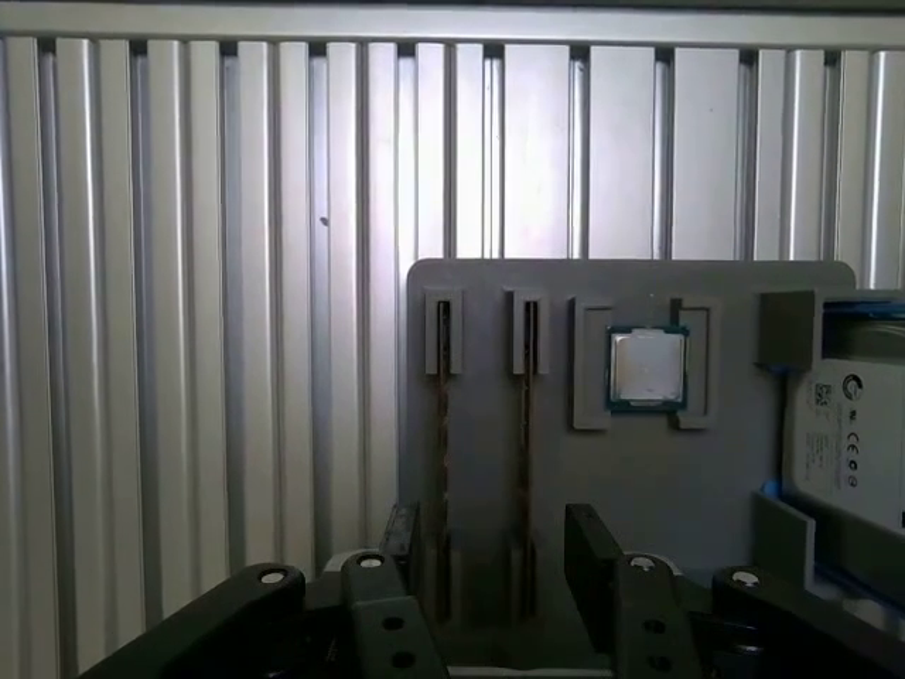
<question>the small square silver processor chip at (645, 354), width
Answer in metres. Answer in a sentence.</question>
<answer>The small square silver processor chip at (645, 354) is approximately 0.033 metres in width.</answer>
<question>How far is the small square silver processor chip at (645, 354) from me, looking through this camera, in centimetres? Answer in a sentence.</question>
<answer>The small square silver processor chip at (645, 354) is at a depth of 24.1 centimetres.</answer>
